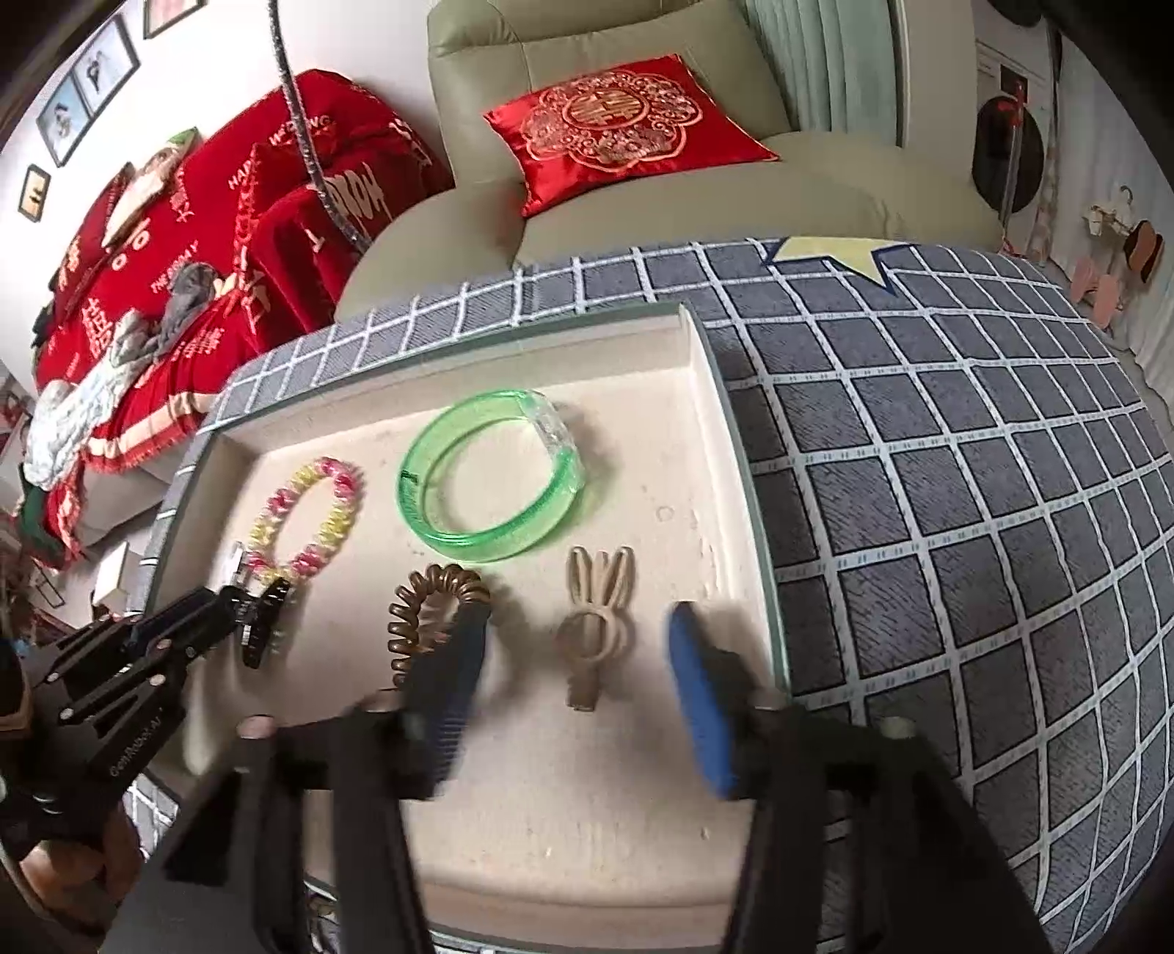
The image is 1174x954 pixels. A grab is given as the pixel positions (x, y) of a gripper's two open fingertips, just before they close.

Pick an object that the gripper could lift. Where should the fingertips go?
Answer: [[398, 541], [583, 418]]

